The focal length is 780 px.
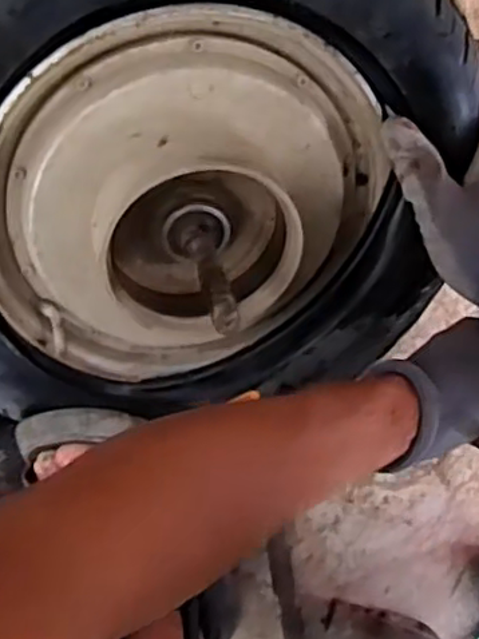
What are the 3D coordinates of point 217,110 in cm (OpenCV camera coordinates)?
(-1.3, -11.9, 44.5)

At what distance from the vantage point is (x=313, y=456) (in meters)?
0.39

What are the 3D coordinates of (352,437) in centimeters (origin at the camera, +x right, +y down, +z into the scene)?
(5.8, 6.1, 40.2)

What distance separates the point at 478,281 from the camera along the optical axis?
43.9 centimetres

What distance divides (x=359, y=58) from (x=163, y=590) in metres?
0.31

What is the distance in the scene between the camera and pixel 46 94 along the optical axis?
1.403ft

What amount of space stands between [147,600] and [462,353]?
23.4cm

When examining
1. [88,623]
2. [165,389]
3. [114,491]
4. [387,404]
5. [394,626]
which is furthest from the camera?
[394,626]

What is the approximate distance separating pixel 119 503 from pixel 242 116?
245 millimetres

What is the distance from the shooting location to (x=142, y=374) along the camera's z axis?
557 mm

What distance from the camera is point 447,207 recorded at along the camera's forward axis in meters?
0.44

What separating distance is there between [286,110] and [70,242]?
15.3 cm

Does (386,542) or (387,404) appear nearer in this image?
(387,404)

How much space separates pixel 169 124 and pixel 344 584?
41.4cm

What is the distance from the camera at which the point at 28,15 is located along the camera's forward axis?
1.316 feet

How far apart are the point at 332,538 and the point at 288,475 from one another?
0.30 m

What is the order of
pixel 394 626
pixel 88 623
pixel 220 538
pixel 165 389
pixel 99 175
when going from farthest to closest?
pixel 394 626 > pixel 165 389 > pixel 99 175 > pixel 220 538 > pixel 88 623

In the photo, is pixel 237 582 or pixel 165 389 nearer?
pixel 165 389

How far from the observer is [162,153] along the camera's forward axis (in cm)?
45.0

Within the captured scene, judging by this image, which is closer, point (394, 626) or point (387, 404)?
point (387, 404)

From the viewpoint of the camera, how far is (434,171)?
447 mm

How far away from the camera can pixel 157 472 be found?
0.31m

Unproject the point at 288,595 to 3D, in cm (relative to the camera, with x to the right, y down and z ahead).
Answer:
(4.0, 22.7, 63.9)
